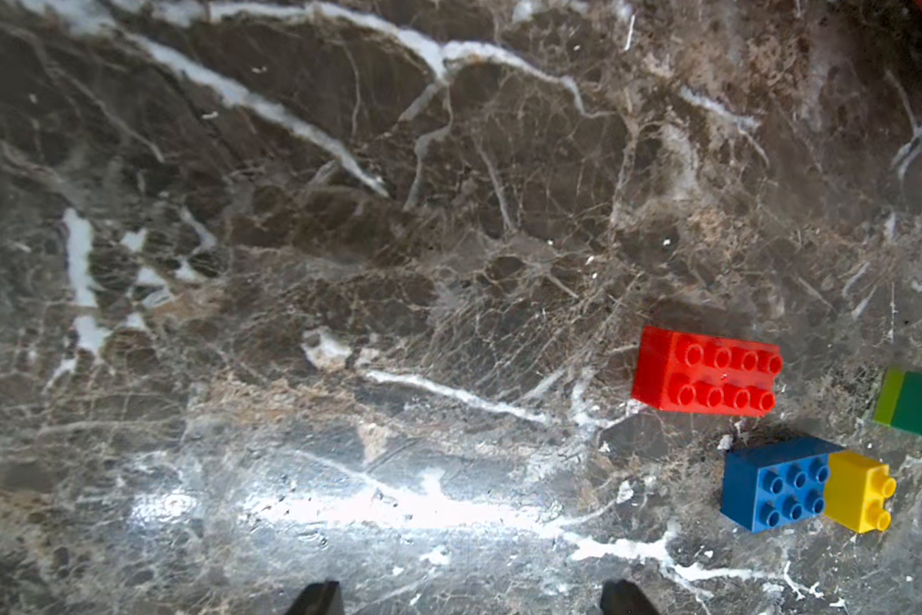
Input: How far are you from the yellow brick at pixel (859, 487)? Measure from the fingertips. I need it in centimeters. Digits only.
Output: 23.2
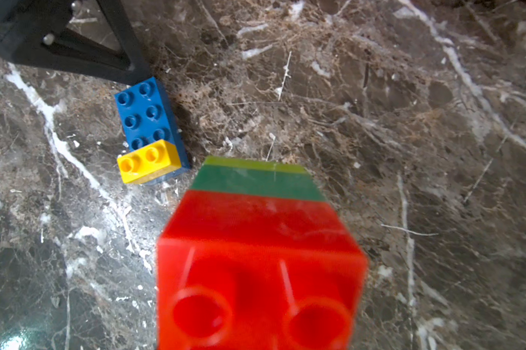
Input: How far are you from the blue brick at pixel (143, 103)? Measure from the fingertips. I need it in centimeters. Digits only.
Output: 14.1
